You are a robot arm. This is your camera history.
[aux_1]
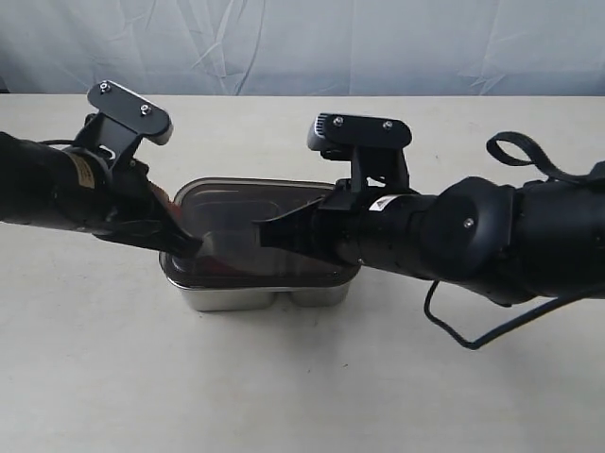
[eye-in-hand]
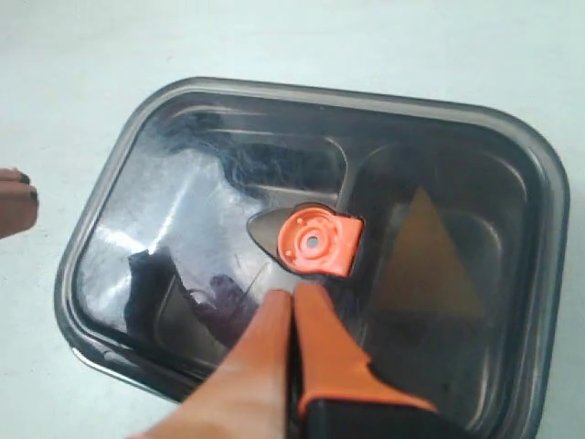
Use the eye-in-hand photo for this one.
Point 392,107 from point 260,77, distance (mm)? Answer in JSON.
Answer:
{"answer_mm": 178}
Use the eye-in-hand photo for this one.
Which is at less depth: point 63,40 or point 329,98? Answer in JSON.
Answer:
{"answer": "point 329,98"}
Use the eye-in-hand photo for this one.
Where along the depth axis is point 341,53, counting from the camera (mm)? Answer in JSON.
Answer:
{"answer_mm": 337}
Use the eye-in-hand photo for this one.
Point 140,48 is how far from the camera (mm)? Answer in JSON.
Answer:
{"answer_mm": 420}
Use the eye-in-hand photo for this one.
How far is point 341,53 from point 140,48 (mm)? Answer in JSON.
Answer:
{"answer_mm": 198}
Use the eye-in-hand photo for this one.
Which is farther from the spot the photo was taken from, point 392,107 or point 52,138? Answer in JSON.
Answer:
{"answer": "point 52,138"}
